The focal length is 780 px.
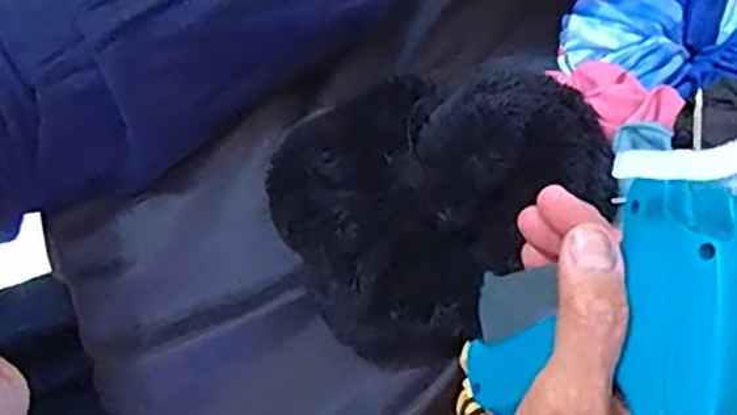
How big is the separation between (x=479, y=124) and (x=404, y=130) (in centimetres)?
4.6

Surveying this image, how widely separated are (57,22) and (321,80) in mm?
124

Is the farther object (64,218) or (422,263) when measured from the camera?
(64,218)

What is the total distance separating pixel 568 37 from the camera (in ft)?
1.284

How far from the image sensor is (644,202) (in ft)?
0.849

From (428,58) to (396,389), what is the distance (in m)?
0.166

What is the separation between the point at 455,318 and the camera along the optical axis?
0.338 m

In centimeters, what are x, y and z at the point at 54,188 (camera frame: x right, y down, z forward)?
(-14.5, -0.9, 35.8)

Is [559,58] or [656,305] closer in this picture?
[656,305]

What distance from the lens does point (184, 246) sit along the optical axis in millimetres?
368

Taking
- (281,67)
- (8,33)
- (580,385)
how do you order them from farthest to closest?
(281,67) → (8,33) → (580,385)

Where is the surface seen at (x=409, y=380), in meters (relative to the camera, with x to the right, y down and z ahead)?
(0.019, 0.078, 0.350)

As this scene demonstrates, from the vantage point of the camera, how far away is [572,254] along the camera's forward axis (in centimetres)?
25.9

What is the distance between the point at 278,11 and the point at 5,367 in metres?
0.204

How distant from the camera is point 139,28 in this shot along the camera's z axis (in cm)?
32.8

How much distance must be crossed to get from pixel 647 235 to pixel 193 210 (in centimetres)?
21.2

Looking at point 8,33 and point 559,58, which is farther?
point 559,58

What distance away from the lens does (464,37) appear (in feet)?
1.333

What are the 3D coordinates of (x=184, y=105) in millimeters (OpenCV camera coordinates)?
(-84, -47, 355)

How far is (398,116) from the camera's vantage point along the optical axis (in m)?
0.353

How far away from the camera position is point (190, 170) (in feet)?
1.241

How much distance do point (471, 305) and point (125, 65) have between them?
0.592 ft

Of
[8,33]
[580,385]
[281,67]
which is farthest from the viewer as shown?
[281,67]
